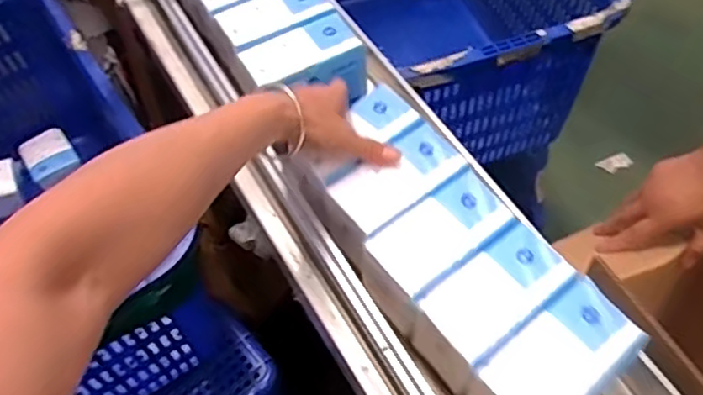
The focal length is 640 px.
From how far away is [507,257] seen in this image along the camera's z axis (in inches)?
20.03

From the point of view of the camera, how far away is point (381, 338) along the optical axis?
53.0cm

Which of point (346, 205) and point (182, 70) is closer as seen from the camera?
point (346, 205)

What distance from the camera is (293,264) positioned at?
63.5cm

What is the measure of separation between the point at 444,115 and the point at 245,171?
51.1cm

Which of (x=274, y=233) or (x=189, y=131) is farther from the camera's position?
(x=274, y=233)

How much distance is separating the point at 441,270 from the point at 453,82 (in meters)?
0.562

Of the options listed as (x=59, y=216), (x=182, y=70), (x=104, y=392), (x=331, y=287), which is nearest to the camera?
(x=59, y=216)

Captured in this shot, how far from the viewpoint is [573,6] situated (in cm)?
115.4

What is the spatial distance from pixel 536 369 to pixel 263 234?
323 millimetres

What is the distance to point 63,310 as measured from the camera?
12.68 inches

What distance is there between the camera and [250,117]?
0.466m

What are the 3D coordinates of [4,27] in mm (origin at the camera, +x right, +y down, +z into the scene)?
(-623, -309, 1196)

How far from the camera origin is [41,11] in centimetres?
117.6

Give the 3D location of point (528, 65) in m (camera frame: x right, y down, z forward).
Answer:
(0.289, -0.215, 1.021)

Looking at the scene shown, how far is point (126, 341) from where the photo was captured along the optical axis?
884mm

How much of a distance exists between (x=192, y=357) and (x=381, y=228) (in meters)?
0.631

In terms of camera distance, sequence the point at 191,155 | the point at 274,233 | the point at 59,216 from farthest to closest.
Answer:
the point at 274,233, the point at 191,155, the point at 59,216

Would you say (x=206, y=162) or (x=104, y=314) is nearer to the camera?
(x=104, y=314)

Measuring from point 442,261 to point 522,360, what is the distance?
98 mm

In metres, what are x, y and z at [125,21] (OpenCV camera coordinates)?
(-0.315, -0.248, 0.919)

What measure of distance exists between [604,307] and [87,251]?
358 millimetres

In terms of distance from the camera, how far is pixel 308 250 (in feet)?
2.007
